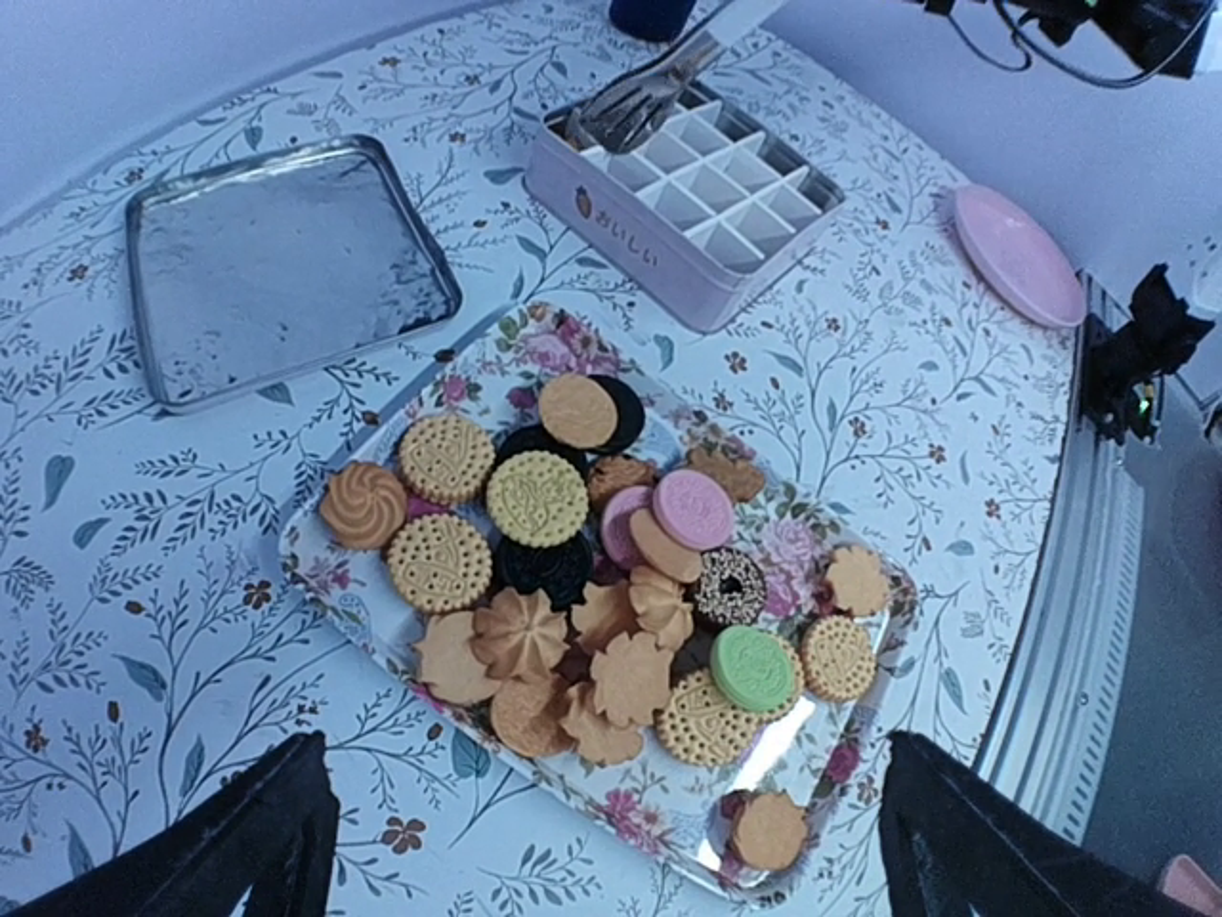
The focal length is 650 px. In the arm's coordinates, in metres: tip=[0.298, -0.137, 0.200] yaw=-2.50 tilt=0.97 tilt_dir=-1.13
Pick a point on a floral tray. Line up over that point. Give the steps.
Floral tray: pixel (669, 807)
Spot straight below the gripper: (482, 770)
Error right in the picture ≈ 0.086 m
Error up in the picture ≈ -0.015 m
Picture right, in the arm's axes = (cos(yaw), sin(yaw)) = (cos(-2.50), sin(-2.50)) = (-0.801, -0.598)
Picture up, in the arm's axes = (-sin(yaw), cos(yaw)) = (0.598, -0.801)
Move = error right · picture right + error up · picture up = 0.086 · (-0.801, -0.598) + (-0.015) · (0.598, -0.801) = (-0.078, -0.039) m
Goal = tip + move = (0.298, -0.137) + (-0.078, -0.039) = (0.220, -0.176) m
Length of the move = √((-0.078)² + (-0.039)²) = 0.087 m
Lined up to begin with (within 0.02 m)? 0.087 ≥ 0.02, so no
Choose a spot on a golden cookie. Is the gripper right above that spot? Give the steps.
Golden cookie: pixel (440, 558)
Spot straight below the gripper: (482, 770)
Error right in the picture ≈ -0.026 m
Error up in the picture ≈ 0.093 m
Picture right, in the arm's axes = (cos(yaw), sin(yaw)) = (cos(-2.50), sin(-2.50)) = (-0.801, -0.598)
Picture up, in the arm's axes = (-sin(yaw), cos(yaw)) = (0.598, -0.801)
Move = error right · picture right + error up · picture up = -0.026 · (-0.801, -0.598) + 0.093 · (0.598, -0.801) = (0.076, -0.059) m
Goal = tip + move = (0.298, -0.137) + (0.076, -0.059) = (0.374, -0.196) m
Length of the move = √(0.076² + (-0.059)²) = 0.096 m
Lined up (within 0.02 m)? 0.096 ≥ 0.02, so no
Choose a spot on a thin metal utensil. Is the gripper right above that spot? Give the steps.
Thin metal utensil: pixel (634, 106)
Spot straight below the gripper: (482, 770)
Error right in the picture ≈ 0.052 m
Error up in the picture ≈ 0.382 m
Picture right, in the arm's axes = (cos(yaw), sin(yaw)) = (cos(-2.50), sin(-2.50)) = (-0.801, -0.598)
Picture up, in the arm's axes = (-sin(yaw), cos(yaw)) = (0.598, -0.801)
Move = error right · picture right + error up · picture up = 0.052 · (-0.801, -0.598) + 0.382 · (0.598, -0.801) = (0.187, -0.337) m
Goal = tip + move = (0.298, -0.137) + (0.187, -0.337) = (0.485, -0.474) m
Length of the move = √(0.187² + (-0.337)²) = 0.385 m
Lined up (within 0.02 m)? 0.385 ≥ 0.02, so no
